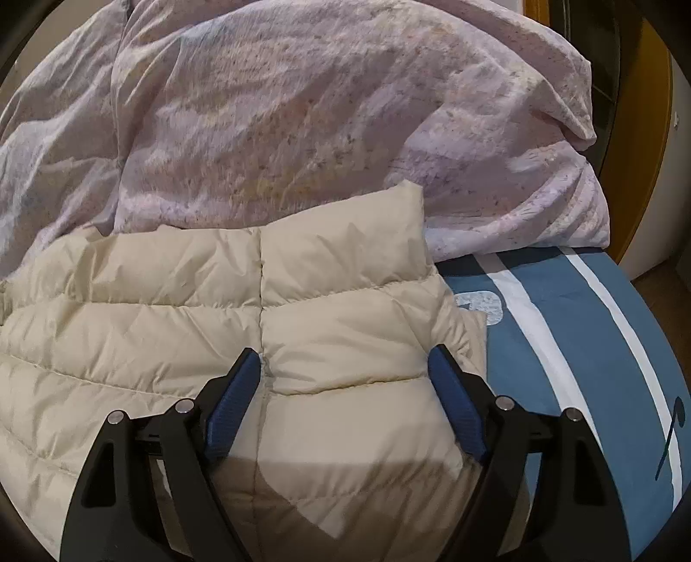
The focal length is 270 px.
The estimated depth of the spot at pixel (419, 367) from the camera is 10.9 cm.
Ranking the spot at pixel (268, 416) and the spot at pixel (545, 124) by depth, the farther comes out as the spot at pixel (545, 124).
Of the spot at pixel (426, 489) and the spot at pixel (255, 338), the camera is farther from the spot at pixel (255, 338).
Seen from the camera, the spot at pixel (327, 490) lies at a depth of 7.4 cm.
The real-world distance between the spot at pixel (419, 367) and the spot at pixel (255, 338) is approximately 8.1 cm.
The camera sees the spot at pixel (407, 195) at a depth of 12.7 cm.
In the real scene, the spot at pixel (545, 124) and the spot at pixel (407, 195) are separated by 18.0 cm, point to point.
